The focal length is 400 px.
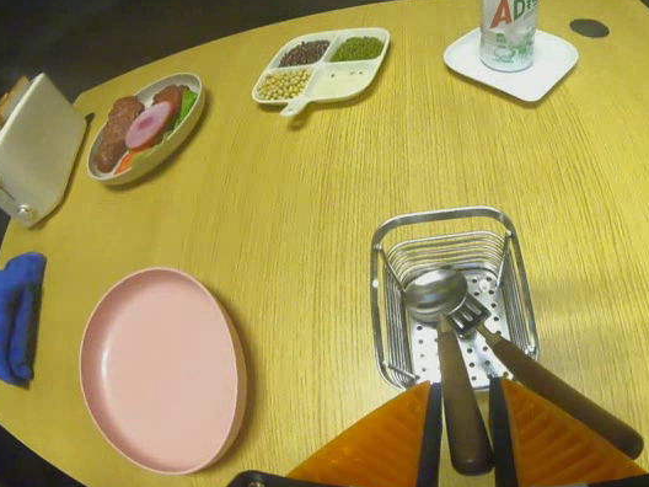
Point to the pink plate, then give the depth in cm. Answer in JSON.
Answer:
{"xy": [161, 369], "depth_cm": 30.9}

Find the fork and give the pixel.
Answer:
(548, 385)

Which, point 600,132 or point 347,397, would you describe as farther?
point 600,132

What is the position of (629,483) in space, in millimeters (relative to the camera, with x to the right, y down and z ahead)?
(58, 65, 52)

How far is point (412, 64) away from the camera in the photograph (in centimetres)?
41.2

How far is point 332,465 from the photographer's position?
9.4 centimetres

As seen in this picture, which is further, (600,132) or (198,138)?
(198,138)

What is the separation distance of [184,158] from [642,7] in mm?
720

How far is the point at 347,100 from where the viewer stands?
0.41 metres

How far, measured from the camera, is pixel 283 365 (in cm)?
28.1

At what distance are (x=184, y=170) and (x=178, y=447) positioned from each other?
0.33 meters

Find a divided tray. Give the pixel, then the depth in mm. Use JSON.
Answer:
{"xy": [321, 69], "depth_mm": 429}

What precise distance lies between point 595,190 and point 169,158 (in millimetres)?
469

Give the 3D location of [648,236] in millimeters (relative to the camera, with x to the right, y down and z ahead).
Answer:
(246, -3, 231)

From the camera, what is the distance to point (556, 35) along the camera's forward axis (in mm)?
370

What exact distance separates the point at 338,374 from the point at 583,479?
210 millimetres

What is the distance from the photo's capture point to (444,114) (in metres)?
0.36

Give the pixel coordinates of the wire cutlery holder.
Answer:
(395, 262)

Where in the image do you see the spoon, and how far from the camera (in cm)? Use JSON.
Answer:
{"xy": [440, 303], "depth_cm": 24.6}

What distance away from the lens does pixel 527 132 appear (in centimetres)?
31.8

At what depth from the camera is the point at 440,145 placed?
34.1cm

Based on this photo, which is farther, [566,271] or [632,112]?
[632,112]
